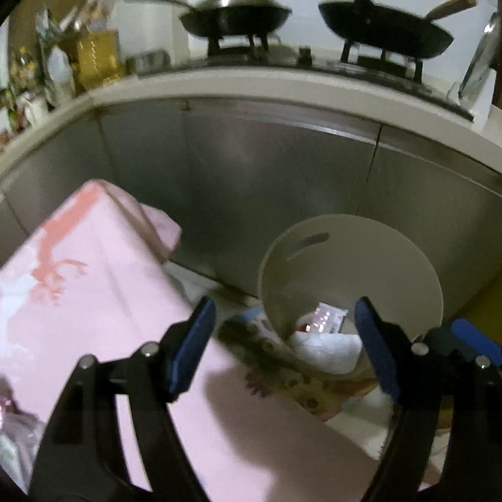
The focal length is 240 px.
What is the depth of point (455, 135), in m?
0.25
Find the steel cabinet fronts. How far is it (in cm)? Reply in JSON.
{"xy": [281, 174], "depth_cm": 42.9}
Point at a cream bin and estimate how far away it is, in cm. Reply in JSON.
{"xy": [358, 247], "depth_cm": 33.4}
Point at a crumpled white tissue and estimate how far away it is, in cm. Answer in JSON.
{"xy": [327, 350], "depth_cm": 37.3}
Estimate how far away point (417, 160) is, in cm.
31.2
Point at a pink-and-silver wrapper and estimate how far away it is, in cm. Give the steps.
Position in the image: (329, 317)
Edge pixels: (323, 333), (331, 305)
Apparent size = √((331 - 323)² + (333 - 305)²) = 29 px
Actual size ≈ 5.3 cm
Distance = focal length × actual size / apparent size = 240 × 5.3 / 29 = 43.9 cm
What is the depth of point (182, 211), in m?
0.63
